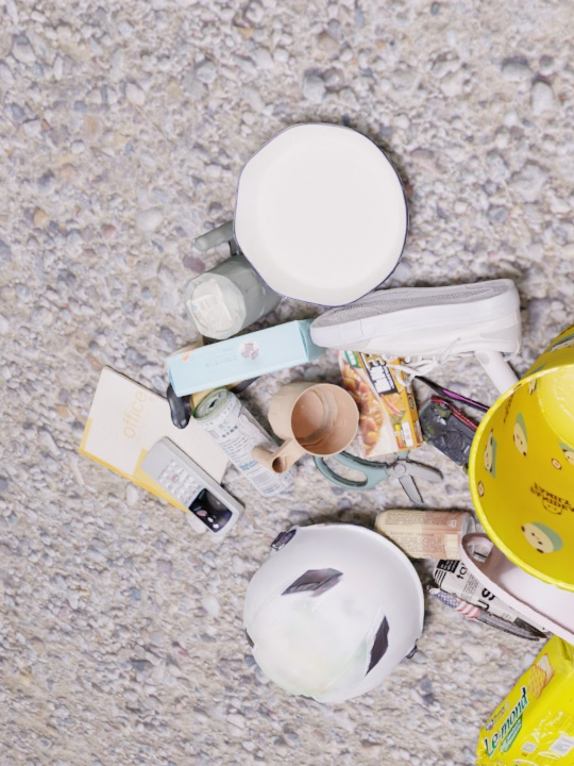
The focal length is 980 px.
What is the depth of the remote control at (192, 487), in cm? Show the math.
Opposite edges: (150, 448), (234, 525)
True span across the view ≈ 15.1 cm
Apparent span = √((234 − 150)² + (525 − 448)²) = 114 px
Depth = focal length × true span / apparent span = 980 × 15.1 / 114 = 129.8 cm
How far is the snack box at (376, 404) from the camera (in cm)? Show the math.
Opposite edges: (368, 354), (390, 454)
True span across the view ≈ 12.1 cm
Apparent span = √((390 − 368)² + (454 − 354)²) = 102 px
Depth = focal length × true span / apparent span = 980 × 12.1 / 102 = 116.3 cm
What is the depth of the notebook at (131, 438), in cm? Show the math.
Opposite edges: (90, 407), (221, 481)
True span across the view ≈ 20.2 cm
Apparent span = √((221 − 90)² + (481 − 407)²) = 150 px
Depth = focal length × true span / apparent span = 980 × 20.2 / 150 = 132.0 cm
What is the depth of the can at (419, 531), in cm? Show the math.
Opposite edges: (374, 523), (477, 526)
True span across the view ≈ 12.7 cm
Apparent span = √((477 − 374)² + (526 − 523)²) = 103 px
Depth = focal length × true span / apparent span = 980 × 12.7 / 103 = 120.8 cm
